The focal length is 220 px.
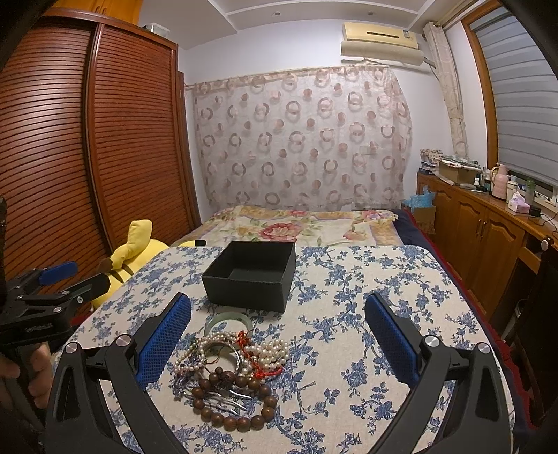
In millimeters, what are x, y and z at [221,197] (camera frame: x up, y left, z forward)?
(435, 644, 2390)

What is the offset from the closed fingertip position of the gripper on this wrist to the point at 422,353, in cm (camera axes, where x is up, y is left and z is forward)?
(-0.6, -5.2, -7.3)

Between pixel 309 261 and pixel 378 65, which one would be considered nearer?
pixel 309 261

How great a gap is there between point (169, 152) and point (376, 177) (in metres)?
1.876

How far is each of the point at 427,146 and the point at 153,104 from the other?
8.086 feet

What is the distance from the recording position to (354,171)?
2018mm

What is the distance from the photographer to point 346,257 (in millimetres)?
429

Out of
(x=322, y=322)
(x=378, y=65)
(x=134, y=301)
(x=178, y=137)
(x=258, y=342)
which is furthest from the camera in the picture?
(x=378, y=65)

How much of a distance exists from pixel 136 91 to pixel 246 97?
1.361 metres

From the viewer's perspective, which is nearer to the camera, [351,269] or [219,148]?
[351,269]

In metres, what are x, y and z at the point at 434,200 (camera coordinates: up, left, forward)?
(0.319, -1.419, 1.559)

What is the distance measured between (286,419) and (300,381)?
51 millimetres

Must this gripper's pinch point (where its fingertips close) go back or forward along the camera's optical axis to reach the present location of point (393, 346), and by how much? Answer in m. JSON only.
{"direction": "back", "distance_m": 0.059}

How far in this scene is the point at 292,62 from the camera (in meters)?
1.675

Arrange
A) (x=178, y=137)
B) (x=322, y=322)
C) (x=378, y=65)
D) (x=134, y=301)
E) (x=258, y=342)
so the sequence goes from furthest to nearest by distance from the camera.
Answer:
(x=378, y=65), (x=178, y=137), (x=134, y=301), (x=322, y=322), (x=258, y=342)

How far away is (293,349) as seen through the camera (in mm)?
243

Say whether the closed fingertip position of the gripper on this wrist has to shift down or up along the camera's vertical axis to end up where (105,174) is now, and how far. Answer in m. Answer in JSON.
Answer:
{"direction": "up", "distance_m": 0.313}

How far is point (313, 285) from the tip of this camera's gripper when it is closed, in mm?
246

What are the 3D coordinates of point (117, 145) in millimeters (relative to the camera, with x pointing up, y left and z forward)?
(438, 780, 764)

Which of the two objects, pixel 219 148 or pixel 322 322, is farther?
pixel 219 148

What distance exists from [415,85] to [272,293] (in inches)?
98.24

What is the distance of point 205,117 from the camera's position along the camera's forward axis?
2.034 m

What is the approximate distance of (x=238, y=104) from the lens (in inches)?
76.32

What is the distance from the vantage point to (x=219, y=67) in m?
1.789

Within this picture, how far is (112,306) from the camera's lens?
326 mm

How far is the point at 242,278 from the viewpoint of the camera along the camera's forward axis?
0.399 meters

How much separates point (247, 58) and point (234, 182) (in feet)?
4.749
